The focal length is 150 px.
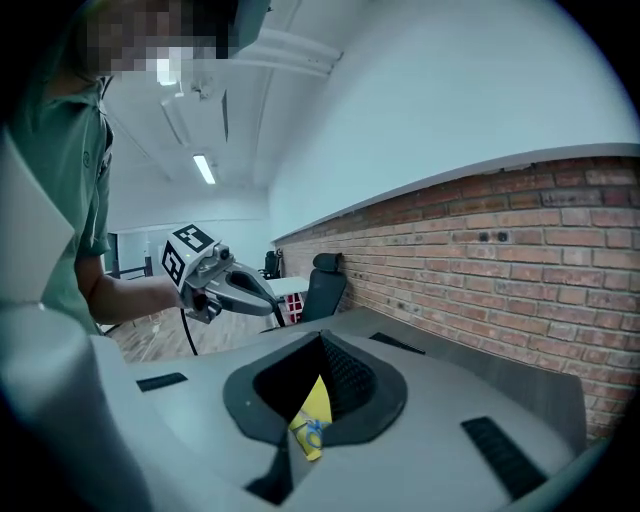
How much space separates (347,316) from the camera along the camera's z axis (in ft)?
3.018

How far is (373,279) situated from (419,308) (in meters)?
0.356

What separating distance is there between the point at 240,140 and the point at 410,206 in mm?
2960

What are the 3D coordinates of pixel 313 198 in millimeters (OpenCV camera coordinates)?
(-65, -537, 1388)

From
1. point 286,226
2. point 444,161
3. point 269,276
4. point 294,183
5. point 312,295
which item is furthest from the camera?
point 269,276

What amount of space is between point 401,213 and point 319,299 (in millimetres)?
912

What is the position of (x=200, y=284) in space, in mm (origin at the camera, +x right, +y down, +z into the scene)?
(-168, 42, 179)

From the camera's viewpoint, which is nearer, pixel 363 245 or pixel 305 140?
pixel 363 245

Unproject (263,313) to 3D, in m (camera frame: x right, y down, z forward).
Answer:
(-0.083, 0.086, 0.207)

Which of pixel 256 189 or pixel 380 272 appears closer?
pixel 380 272

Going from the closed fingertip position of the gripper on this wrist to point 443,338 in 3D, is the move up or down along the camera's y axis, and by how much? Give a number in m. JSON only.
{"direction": "down", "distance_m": 0.336}

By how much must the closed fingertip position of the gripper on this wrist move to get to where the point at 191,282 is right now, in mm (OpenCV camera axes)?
(-173, -14, 66)

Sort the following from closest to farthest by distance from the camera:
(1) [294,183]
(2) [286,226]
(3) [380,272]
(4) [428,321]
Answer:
(4) [428,321], (3) [380,272], (1) [294,183], (2) [286,226]

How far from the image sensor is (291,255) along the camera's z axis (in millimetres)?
2738

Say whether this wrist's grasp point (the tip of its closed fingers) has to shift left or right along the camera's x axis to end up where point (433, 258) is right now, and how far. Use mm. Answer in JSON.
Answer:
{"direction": "right", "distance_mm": 529}

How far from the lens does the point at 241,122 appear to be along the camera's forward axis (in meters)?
1.727

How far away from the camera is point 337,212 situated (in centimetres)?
108.4

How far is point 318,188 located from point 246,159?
2.563 m

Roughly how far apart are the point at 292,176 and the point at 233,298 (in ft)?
6.926

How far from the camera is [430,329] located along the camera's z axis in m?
0.607

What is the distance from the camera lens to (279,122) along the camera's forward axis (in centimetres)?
185.4

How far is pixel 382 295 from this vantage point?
904mm

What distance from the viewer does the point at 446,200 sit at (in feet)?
1.711

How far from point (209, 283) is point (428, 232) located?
80.8 centimetres

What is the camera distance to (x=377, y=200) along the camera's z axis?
2.612 feet

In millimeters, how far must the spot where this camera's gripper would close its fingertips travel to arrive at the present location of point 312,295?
1313

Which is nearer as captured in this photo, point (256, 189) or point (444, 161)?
point (444, 161)
